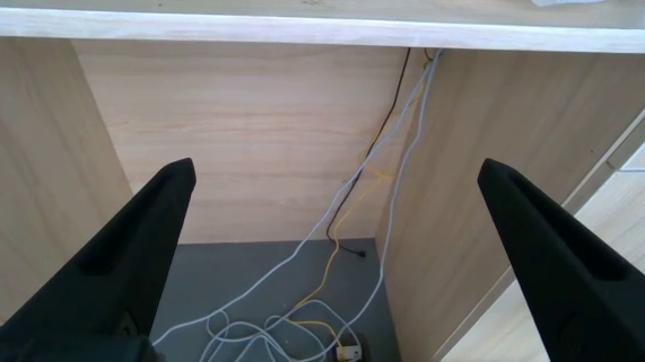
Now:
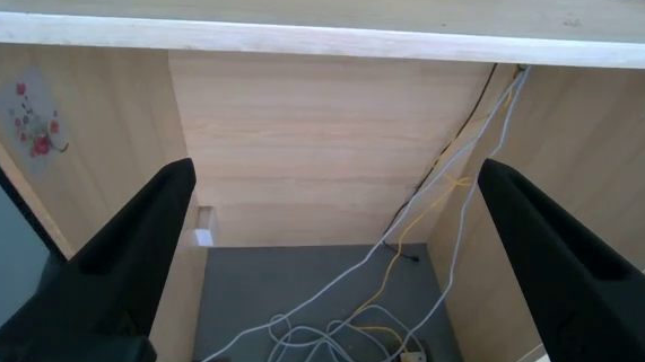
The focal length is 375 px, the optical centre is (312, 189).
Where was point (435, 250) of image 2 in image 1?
[379, 246]
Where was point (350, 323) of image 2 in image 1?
[289, 318]
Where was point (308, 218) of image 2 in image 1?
[250, 213]
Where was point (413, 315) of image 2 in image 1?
[353, 310]
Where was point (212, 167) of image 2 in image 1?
[141, 164]
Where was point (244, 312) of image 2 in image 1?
[184, 306]
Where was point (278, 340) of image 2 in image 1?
[214, 335]
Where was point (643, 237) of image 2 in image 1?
hidden
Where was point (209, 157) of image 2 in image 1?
[136, 153]
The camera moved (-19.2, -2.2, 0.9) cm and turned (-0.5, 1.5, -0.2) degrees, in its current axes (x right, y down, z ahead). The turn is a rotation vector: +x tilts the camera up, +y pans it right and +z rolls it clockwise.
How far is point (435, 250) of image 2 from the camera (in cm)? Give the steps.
Same point in image 1: (379, 246)
Lens distortion: small
Corrected for the turn = (379, 246) rotated by (0.5, -1.5, 0.2) degrees = (369, 243)
Disparity in x = 369 − 435 = -66 px
Pixels from centre = 369 − 312 = 57 px
Depth = (focal length × move right − pixels from centre × move ahead) / disparity = (375 × (-19.2) − 57 × 0.9) / (-66) = (-7200 − 51.3) / (-66) = -7251.3 / (-66) = 109.9 cm
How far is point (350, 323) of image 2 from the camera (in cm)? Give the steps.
Same point in image 1: (289, 318)
Lens distortion: small
Corrected for the turn = (289, 318) rotated by (0.5, -1.5, 0.2) degrees = (279, 315)
Disparity in x = 279 − 350 = -71 px
Pixels from centre = 279 − 312 = -33 px
Depth = (focal length × move right − pixels from centre × move ahead) / disparity = (375 × (-19.2) − (-33) × 0.9) / (-71) = (-7200 − (-29.7)) / (-71) = -7170.3 / (-71) = 101.0 cm
